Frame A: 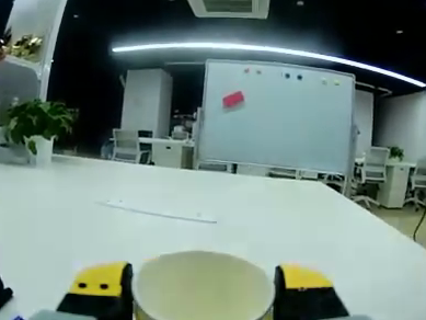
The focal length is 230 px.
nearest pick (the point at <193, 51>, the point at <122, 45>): the point at <122, 45>
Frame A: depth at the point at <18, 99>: 1.0 m
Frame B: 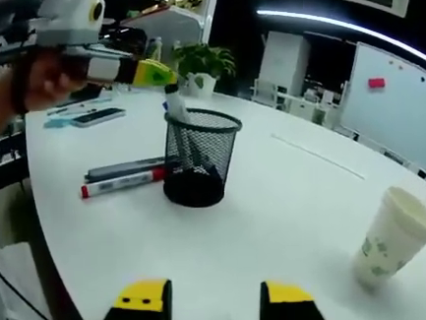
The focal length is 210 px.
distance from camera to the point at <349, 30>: 3.4 m
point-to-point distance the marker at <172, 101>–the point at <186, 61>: 0.9 m
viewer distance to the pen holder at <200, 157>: 0.2 m
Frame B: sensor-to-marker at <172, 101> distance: 0.2 m
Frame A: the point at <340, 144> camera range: 1.2 m
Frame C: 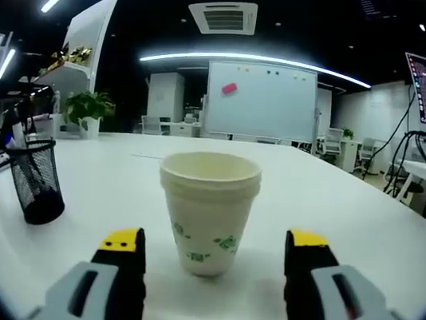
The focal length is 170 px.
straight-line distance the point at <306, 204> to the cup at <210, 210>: 0.2 m
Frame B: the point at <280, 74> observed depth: 5.3 m
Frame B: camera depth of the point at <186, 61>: 1.0 m
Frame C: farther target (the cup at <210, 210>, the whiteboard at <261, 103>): the whiteboard
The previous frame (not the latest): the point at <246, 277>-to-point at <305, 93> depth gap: 5.0 m
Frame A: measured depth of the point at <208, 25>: 3.2 m
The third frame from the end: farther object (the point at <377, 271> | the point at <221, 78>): the point at <221, 78>
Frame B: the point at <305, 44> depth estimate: 4.8 m
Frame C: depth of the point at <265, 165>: 0.5 m
